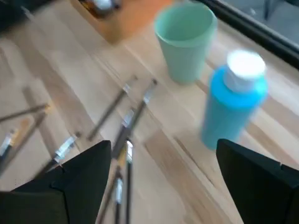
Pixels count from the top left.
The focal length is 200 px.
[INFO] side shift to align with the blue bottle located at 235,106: Right by 6.5 cm.
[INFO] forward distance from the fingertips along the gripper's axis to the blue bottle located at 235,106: 6.9 cm.
